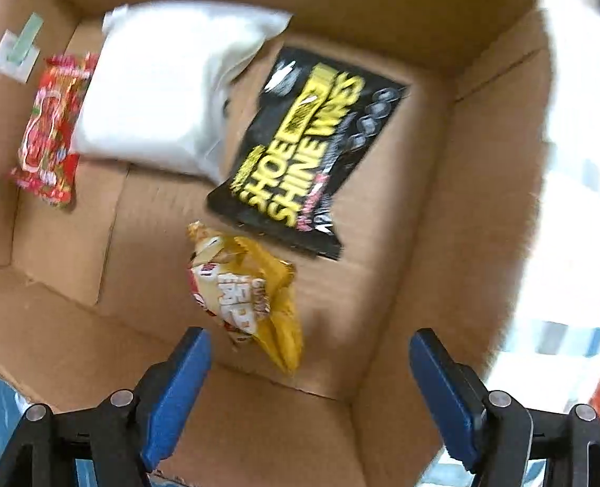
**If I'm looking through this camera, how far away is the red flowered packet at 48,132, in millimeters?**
202 mm

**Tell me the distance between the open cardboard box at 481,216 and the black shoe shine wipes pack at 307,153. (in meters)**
0.12 m

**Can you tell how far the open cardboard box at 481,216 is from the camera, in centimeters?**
14 cm

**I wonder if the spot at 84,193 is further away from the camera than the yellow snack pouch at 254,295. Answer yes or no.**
Yes

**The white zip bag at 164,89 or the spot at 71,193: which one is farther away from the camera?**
The spot at 71,193

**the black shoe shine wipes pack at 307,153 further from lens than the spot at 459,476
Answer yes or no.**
No

